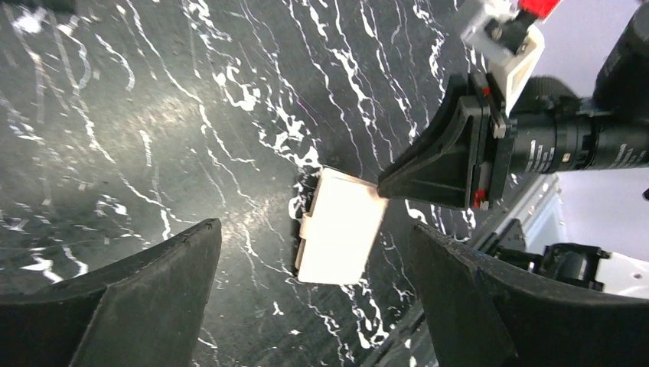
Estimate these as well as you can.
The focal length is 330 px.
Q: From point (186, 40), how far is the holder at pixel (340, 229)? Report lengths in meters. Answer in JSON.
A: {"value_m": 0.214}
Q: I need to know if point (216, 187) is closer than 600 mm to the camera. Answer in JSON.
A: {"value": true}
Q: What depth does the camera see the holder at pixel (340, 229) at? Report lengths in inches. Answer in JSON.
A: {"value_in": 12.8}
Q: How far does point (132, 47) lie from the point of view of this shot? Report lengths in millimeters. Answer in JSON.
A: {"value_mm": 242}
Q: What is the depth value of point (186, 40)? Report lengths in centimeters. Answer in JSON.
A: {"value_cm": 26.4}
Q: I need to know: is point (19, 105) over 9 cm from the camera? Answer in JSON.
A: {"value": true}
